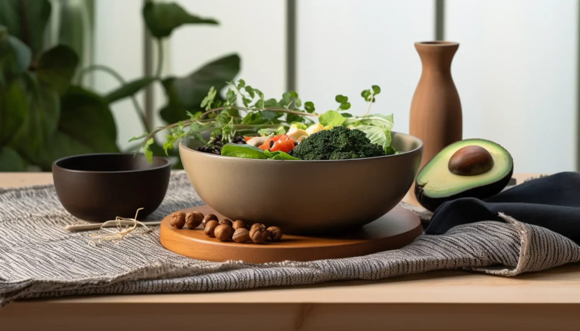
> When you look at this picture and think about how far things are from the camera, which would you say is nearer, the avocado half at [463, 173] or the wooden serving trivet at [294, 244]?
the wooden serving trivet
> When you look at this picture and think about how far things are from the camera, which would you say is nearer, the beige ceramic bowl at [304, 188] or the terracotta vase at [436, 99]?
the beige ceramic bowl
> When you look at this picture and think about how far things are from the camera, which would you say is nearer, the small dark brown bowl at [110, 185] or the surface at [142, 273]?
the surface at [142, 273]
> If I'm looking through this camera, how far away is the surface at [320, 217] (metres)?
1.027 metres.
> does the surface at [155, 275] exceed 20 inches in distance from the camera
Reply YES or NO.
YES
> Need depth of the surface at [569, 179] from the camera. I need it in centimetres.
I'd say 117.8 centimetres.
